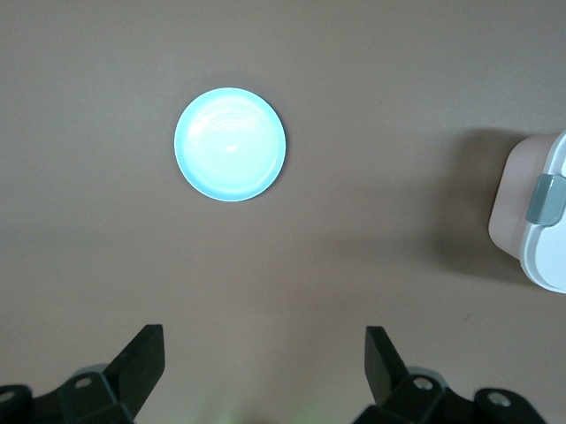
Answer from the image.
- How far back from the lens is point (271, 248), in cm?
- 61.5 cm
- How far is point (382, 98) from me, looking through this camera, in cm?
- 56.0 cm
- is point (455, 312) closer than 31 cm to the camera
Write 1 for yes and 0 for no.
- 0
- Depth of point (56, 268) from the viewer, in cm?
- 63.5 cm
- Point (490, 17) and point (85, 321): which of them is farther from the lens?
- Point (85, 321)
